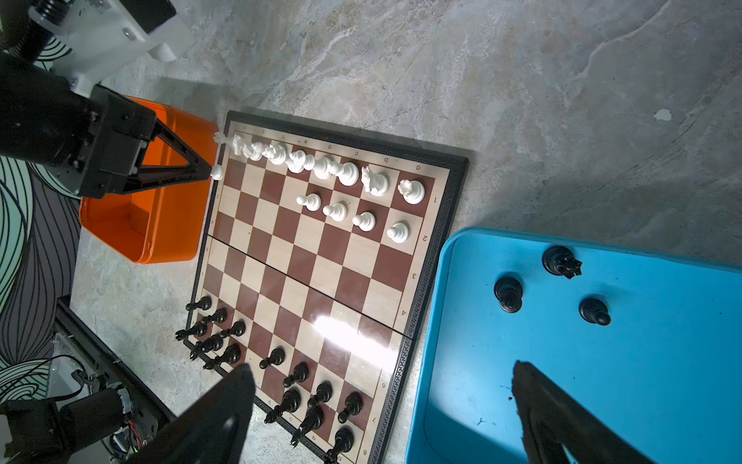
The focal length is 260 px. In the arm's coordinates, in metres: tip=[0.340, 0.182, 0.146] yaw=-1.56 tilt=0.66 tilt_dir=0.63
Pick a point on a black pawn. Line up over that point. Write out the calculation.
Black pawn: pixel (508, 289)
Going straight down, the gripper lands at: (430, 317)
Error right in the image ≈ 0.047 m
Error up in the image ≈ 0.017 m
Image right, in the arm's axes = (cos(yaw), sin(yaw)) = (cos(-1.56), sin(-1.56)) = (0.011, -1.000)
Image up, in the arm's axes = (-sin(yaw), cos(yaw)) = (1.000, 0.011)
Move = error right * image right + error up * image up = 0.047 * (0.011, -1.000) + 0.017 * (1.000, 0.011) = (0.018, -0.047) m
New position = tip + move = (0.340, 0.182) + (0.018, -0.047) = (0.358, 0.135) m
Distance to move = sqrt(0.018^2 + (-0.047)^2) = 0.050 m
Lined up to begin with (within 0.02 m)? 0.050 >= 0.02, so no
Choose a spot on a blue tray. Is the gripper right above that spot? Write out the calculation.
Blue tray: pixel (650, 371)
Going straight down, the gripper lands at: (430, 317)
Error right in the image ≈ 0.130 m
Error up in the image ≈ -0.031 m
Image right, in the arm's axes = (cos(yaw), sin(yaw)) = (cos(-1.56), sin(-1.56)) = (0.011, -1.000)
Image up, in the arm's axes = (-sin(yaw), cos(yaw)) = (1.000, 0.011)
Move = error right * image right + error up * image up = 0.130 * (0.011, -1.000) + (-0.031) * (1.000, 0.011) = (-0.030, -0.130) m
New position = tip + move = (0.340, 0.182) + (-0.030, -0.130) = (0.310, 0.052) m
Distance to move = sqrt((-0.030)^2 + (-0.130)^2) = 0.133 m
Lined up (within 0.02 m)? 0.133 >= 0.02, so no
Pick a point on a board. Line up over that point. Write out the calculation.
Board: pixel (325, 289)
Going straight down, the gripper lands at: (430, 317)
Error right in the image ≈ -0.111 m
Error up in the image ≈ 0.005 m
Image right, in the arm's axes = (cos(yaw), sin(yaw)) = (cos(-1.56), sin(-1.56)) = (0.011, -1.000)
Image up, in the arm's axes = (-sin(yaw), cos(yaw)) = (1.000, 0.011)
Move = error right * image right + error up * image up = -0.111 * (0.011, -1.000) + 0.005 * (1.000, 0.011) = (0.004, 0.111) m
New position = tip + move = (0.340, 0.182) + (0.004, 0.111) = (0.344, 0.293) m
Distance to move = sqrt(0.004^2 + 0.111^2) = 0.111 m
Lined up to begin with (within 0.02 m)? 0.111 >= 0.02, so no
